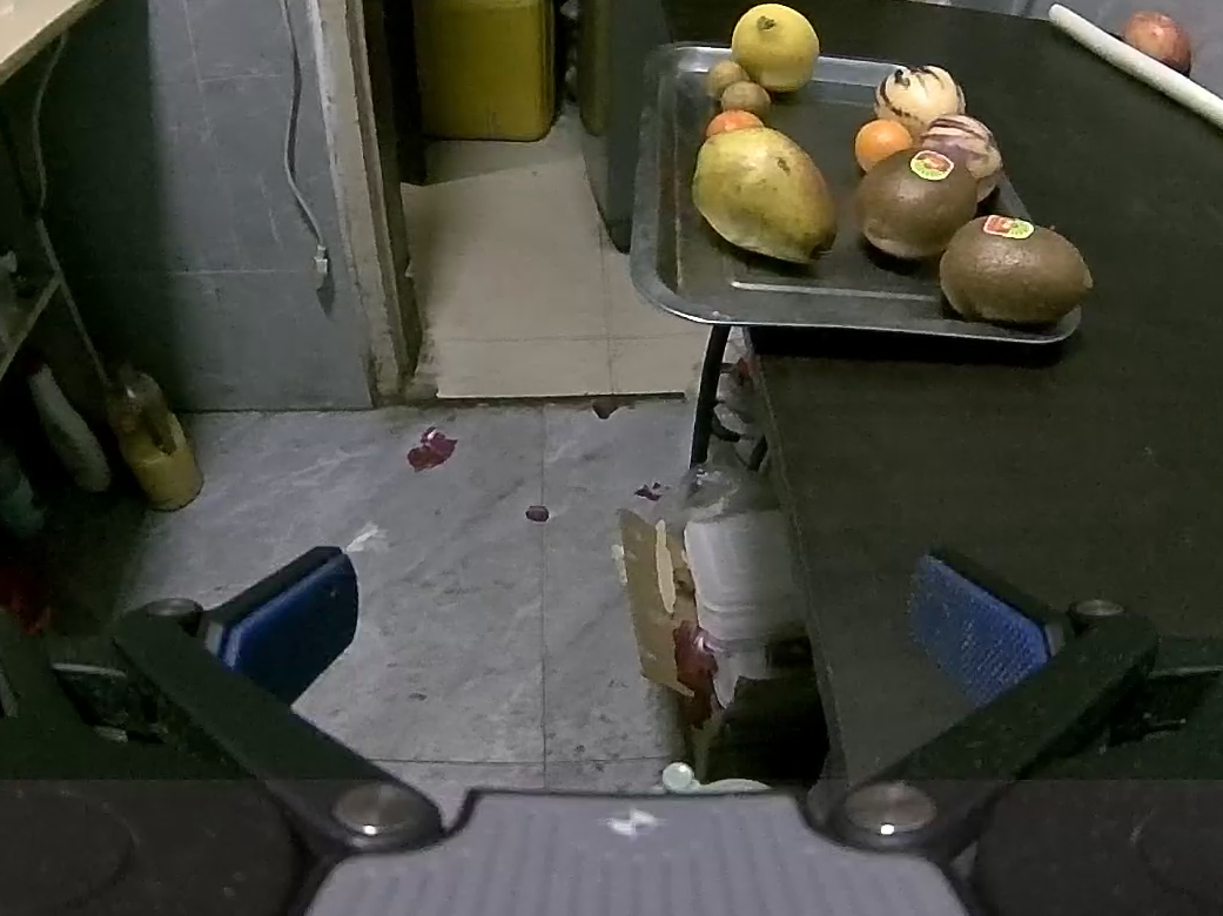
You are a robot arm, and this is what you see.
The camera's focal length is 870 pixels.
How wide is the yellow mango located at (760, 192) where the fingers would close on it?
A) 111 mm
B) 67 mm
B
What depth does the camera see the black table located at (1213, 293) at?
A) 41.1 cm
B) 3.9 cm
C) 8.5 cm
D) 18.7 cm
A
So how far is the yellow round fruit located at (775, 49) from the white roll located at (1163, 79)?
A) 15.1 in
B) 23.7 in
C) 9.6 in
A
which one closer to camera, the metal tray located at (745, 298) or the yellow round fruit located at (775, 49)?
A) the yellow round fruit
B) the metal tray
B
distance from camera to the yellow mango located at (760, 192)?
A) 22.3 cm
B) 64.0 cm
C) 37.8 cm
C
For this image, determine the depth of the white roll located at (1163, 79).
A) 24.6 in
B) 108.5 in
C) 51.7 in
A
